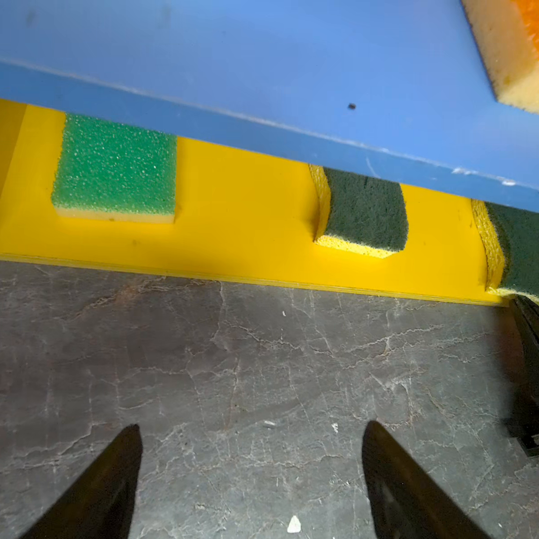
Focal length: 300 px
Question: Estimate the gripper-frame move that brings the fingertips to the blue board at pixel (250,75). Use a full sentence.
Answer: For the jaws to reach the blue board, they need to travel 0.0 cm left, 9.4 cm up and 3.7 cm forward.

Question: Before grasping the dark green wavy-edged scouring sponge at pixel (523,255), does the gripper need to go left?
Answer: No

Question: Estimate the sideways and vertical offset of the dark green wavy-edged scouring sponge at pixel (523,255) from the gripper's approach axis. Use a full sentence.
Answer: The in-plane displacement from the gripper axis to the dark green wavy-edged scouring sponge at pixel (523,255) amounts to 23.5 cm right and 2.2 cm down.

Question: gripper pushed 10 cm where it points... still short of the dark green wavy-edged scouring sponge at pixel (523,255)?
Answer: Yes

